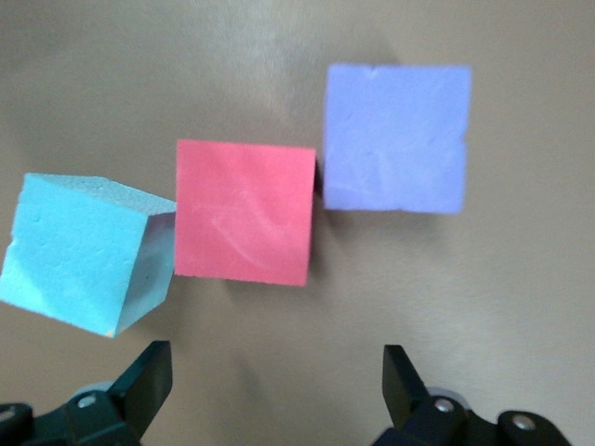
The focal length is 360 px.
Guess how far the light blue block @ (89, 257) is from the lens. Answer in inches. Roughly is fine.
I'd estimate 6 inches.
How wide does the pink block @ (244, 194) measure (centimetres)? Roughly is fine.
Roughly 6 centimetres.
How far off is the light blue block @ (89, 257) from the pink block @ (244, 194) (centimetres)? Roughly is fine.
Roughly 8 centimetres.
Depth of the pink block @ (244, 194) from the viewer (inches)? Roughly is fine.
About 6 inches from the camera.
